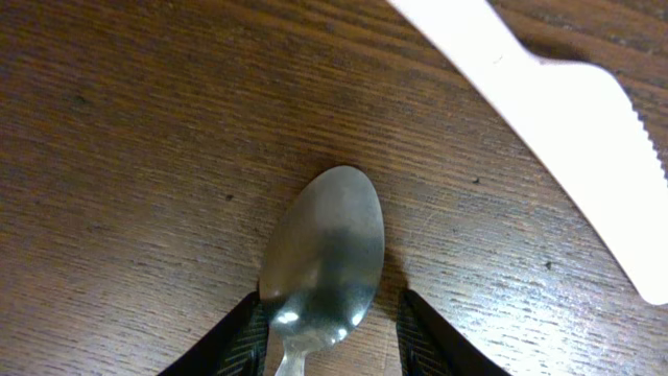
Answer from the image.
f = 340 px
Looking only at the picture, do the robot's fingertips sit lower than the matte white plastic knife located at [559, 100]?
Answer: yes
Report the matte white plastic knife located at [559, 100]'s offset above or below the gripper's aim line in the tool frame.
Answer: up: 5.6 centimetres
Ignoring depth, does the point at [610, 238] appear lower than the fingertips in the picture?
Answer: no
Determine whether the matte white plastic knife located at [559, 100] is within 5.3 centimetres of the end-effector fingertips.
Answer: no
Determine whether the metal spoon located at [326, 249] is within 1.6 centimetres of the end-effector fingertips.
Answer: no
